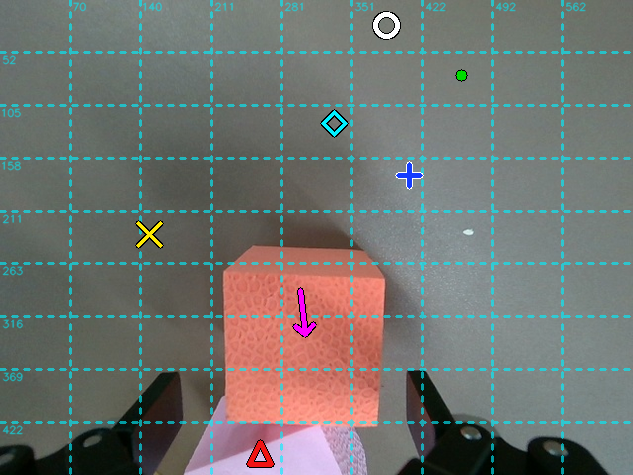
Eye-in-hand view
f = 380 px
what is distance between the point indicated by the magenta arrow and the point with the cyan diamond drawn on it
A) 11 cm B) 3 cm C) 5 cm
A) 11 cm
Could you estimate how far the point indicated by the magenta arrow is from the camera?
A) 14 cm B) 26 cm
A) 14 cm
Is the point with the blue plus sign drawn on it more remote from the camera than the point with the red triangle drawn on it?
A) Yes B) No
A) Yes
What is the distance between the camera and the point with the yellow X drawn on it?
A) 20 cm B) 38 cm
A) 20 cm
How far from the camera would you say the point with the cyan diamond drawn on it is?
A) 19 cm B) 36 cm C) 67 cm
A) 19 cm
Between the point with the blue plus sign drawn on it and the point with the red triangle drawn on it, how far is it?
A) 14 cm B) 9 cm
A) 14 cm
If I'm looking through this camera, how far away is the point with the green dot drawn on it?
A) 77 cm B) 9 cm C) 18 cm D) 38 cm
C) 18 cm
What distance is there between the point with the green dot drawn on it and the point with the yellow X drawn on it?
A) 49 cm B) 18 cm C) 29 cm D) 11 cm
B) 18 cm
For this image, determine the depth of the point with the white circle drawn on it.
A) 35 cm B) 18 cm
B) 18 cm
